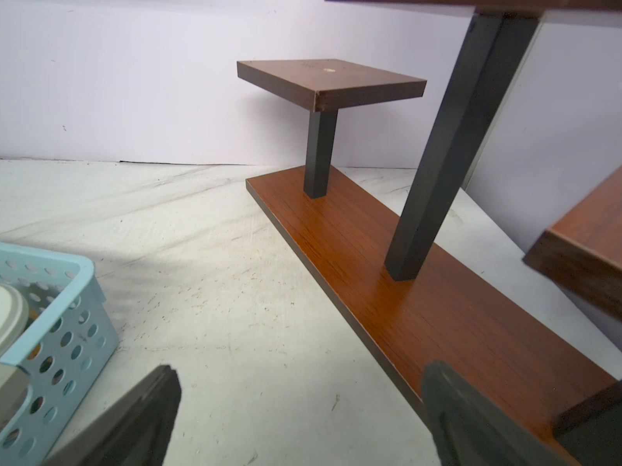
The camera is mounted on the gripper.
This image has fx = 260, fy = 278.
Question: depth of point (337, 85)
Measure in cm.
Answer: ~22.6 centimetres

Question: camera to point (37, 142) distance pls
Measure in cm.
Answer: ~39.2 centimetres

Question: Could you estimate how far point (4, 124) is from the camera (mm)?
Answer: ~373 millimetres

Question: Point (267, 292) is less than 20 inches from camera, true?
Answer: yes

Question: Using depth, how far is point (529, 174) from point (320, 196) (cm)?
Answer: ~28.5 centimetres

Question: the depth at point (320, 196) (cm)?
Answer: ~37.3 centimetres

